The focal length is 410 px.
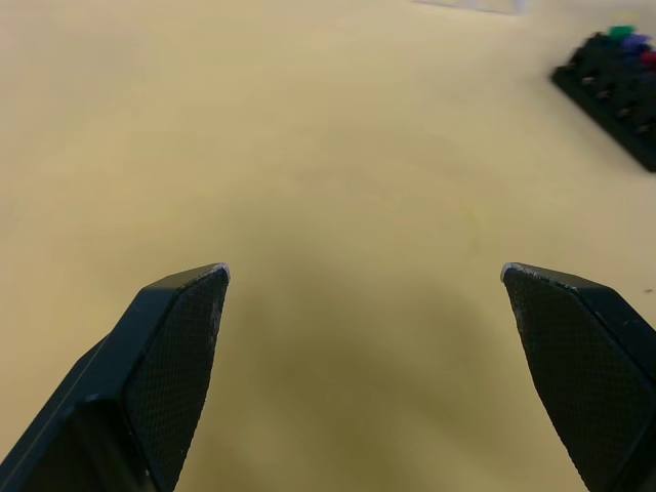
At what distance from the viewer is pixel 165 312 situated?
0.07 meters

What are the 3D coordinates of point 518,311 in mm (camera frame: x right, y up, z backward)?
(46, -17, -97)

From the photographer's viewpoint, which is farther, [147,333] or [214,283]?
[214,283]

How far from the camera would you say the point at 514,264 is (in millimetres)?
100

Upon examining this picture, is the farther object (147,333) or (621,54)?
(621,54)

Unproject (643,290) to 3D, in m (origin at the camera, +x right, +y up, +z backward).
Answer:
(0.127, -0.019, -0.160)

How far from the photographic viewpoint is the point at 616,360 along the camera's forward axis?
6.3 centimetres

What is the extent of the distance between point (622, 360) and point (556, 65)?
11.37 inches

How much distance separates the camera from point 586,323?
0.07 metres

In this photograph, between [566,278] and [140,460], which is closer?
[140,460]

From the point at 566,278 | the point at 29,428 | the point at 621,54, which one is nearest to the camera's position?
the point at 29,428

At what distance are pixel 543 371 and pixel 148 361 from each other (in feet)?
0.25

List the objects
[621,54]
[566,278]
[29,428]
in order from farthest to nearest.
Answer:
[621,54], [566,278], [29,428]

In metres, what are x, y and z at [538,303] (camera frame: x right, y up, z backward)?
(0.045, -0.013, -0.086)

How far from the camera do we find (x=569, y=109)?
0.834 ft

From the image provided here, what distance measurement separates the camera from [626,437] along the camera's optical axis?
61mm

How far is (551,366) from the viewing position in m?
0.08

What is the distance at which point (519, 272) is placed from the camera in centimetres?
9.5

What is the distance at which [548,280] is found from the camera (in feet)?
0.27

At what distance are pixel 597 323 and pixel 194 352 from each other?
2.86 inches
